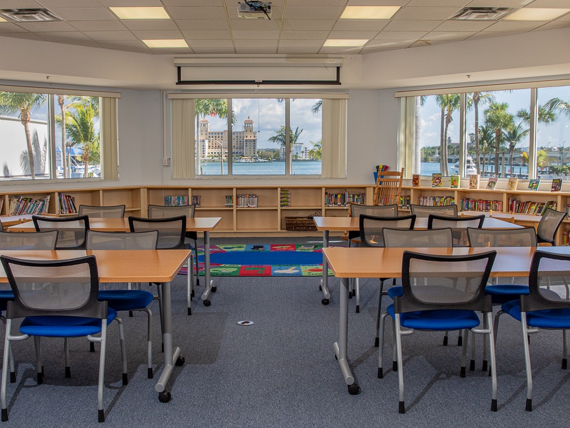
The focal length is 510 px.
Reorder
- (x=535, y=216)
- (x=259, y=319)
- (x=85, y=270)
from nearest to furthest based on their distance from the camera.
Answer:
(x=85, y=270)
(x=259, y=319)
(x=535, y=216)

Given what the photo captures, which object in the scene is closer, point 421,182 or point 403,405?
point 403,405

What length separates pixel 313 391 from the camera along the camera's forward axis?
3.43 metres

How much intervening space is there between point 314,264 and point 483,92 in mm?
4815

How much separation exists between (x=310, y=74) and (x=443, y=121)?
110 inches

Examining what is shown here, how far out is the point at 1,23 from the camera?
698 centimetres

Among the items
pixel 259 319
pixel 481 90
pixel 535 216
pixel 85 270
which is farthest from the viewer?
pixel 481 90

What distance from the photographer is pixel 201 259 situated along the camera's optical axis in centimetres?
782

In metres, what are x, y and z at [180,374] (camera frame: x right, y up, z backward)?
(-0.76, -1.16, -3.69)

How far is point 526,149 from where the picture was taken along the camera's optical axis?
9.20m

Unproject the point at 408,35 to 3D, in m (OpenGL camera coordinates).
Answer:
(1.91, 2.78, -7.99)

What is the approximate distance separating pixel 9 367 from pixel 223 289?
2.79m

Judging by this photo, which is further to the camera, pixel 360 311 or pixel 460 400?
pixel 360 311

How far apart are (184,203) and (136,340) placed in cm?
604

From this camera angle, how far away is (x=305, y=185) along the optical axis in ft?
33.8

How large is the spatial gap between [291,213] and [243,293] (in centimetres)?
489

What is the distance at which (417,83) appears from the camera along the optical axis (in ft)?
31.6

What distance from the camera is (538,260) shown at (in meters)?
3.16

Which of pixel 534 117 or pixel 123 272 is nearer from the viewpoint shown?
pixel 123 272

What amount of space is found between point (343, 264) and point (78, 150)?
783cm

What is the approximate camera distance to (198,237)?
9.22 meters

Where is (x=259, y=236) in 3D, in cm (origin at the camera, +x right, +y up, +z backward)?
(-53, -45, -1040)

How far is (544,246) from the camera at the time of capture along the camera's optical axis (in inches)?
187
